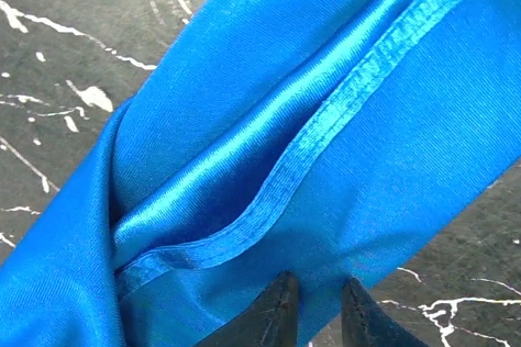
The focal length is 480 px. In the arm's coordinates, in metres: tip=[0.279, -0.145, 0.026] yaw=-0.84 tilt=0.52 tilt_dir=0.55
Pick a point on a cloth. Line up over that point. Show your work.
Cloth: pixel (361, 81)
Where the gripper would land: (316, 282)
Offset right in the image ≈ 0.012 m
Offset up in the image ≈ 0.061 m
Image right, in the arm's axes = (cos(yaw), sin(yaw)) = (cos(-0.84), sin(-0.84)) = (0.667, -0.745)
Image up, in the arm's axes = (-sin(yaw), cos(yaw)) = (0.745, 0.667)
Move = offset right × image right + offset up × image up = 0.012 × (0.667, -0.745) + 0.061 × (0.745, 0.667) = (0.053, 0.032) m
Goal = tip + move = (0.279, -0.145) + (0.053, 0.032) = (0.332, -0.113) m
Length of the move = √(0.053² + 0.032²) = 0.062 m
Lined up to begin with (within 0.02 m)? 0.062 ≥ 0.02, so no
